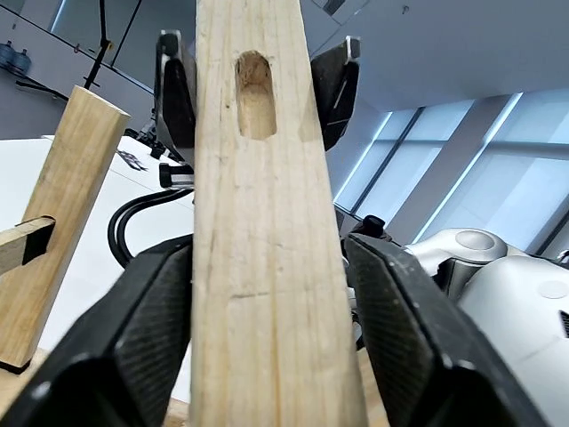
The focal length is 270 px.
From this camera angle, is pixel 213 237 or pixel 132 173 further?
pixel 132 173

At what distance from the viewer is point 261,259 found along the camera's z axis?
0.245 feet

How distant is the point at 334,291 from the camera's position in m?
0.073

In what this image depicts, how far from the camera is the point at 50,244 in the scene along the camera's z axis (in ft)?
0.622

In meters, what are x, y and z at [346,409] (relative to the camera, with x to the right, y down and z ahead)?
(0.014, 0.043, 0.064)

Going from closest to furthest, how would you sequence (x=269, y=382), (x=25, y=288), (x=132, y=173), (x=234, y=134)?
(x=269, y=382) → (x=234, y=134) → (x=25, y=288) → (x=132, y=173)

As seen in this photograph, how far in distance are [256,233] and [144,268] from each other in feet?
0.098

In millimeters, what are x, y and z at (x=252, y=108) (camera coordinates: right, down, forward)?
(-12, -43, 96)

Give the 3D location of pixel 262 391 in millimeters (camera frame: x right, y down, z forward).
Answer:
(-5, 39, 64)

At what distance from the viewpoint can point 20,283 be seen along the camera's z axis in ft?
0.625

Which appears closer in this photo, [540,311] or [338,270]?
[338,270]

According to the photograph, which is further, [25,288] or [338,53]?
[25,288]

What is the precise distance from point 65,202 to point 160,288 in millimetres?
177

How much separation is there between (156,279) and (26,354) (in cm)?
22.9

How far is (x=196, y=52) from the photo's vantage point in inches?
3.92

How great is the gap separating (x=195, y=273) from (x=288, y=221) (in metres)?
0.030

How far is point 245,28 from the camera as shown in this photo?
4.21 inches

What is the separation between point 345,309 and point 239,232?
0.036 metres

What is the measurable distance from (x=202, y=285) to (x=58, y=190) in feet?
0.599

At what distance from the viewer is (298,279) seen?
0.240 feet

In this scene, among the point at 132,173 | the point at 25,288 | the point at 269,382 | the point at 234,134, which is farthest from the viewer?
the point at 132,173

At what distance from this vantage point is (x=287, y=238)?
0.077 metres

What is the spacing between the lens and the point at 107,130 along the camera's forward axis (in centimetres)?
18.4
